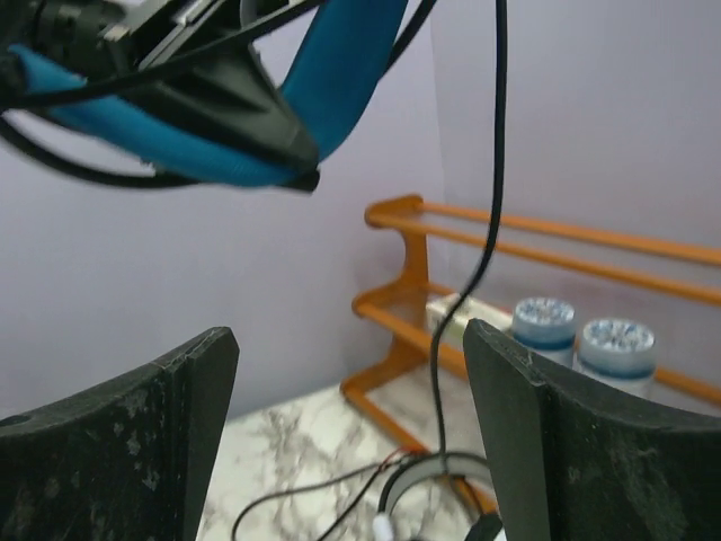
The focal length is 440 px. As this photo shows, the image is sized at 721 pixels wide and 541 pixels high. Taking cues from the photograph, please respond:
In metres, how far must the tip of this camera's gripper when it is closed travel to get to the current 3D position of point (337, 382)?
0.70

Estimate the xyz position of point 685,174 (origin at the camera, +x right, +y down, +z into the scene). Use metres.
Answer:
(0.305, -0.094, 0.414)

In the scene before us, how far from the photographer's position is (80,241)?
59.2 cm

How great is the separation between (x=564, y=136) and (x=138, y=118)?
0.50 m

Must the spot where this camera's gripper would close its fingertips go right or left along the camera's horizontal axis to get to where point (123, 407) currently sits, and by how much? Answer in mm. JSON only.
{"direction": "left", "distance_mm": 40}

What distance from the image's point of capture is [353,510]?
0.52 metres

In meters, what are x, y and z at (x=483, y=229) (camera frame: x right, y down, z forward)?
(0.166, -0.061, 0.612)

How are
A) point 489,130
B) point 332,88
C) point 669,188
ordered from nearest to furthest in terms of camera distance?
1. point 332,88
2. point 669,188
3. point 489,130

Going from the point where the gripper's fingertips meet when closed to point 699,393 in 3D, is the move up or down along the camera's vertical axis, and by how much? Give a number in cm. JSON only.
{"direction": "down", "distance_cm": 9.7}

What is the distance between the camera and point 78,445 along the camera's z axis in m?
0.07

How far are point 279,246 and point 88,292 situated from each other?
0.28 metres

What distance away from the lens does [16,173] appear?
0.54 meters

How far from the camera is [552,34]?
1.680 feet

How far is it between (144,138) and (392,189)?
2.053ft

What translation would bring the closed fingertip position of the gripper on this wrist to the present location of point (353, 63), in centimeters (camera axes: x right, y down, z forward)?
(0.1, -11.5, 5.0)

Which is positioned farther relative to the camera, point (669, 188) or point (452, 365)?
point (452, 365)

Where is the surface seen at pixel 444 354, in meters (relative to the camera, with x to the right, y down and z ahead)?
(0.097, 0.097, 0.531)

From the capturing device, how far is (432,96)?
0.75 meters

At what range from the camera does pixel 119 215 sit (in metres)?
0.60

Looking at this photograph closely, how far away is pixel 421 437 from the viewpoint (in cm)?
62.5

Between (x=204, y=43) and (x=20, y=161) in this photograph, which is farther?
(x=20, y=161)

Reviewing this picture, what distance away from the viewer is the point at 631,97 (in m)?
0.44

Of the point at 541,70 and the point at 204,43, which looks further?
the point at 541,70

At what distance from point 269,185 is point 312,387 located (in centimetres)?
65.6

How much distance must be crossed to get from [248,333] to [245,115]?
1.871 feet

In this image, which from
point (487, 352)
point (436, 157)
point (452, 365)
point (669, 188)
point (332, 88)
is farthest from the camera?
point (436, 157)

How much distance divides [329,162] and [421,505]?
50.4 cm
